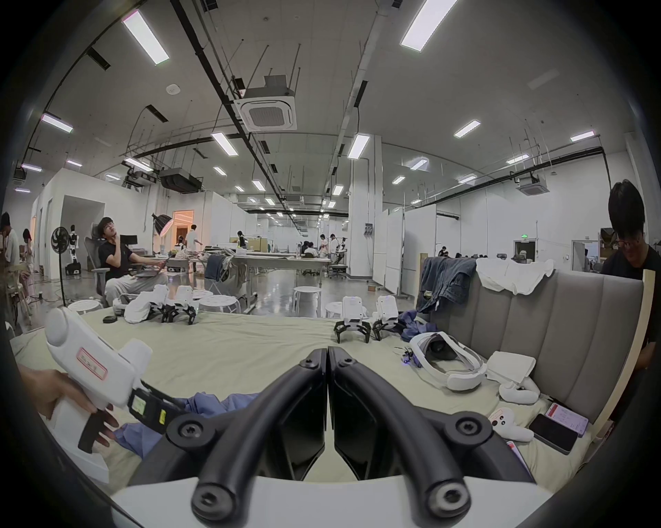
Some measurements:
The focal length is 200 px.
Comparing the surface at <221, 383> with the surface at <494, 322>, the nearer to the camera is the surface at <221, 383>.
When the surface at <302, 267> and the surface at <342, 111> are compared by camera distance, the farther is the surface at <342, 111>.
The vector from the surface at <302, 267> to the surface at <221, 383> has a length of 6.5 feet.
In camera coordinates, the surface at <275, 99> has a depth of 7.6 feet.
The camera is separated from the surface at <198, 260> by 7.2 feet.
The distance between the lens and the surface at <239, 110> is 8.1 feet.
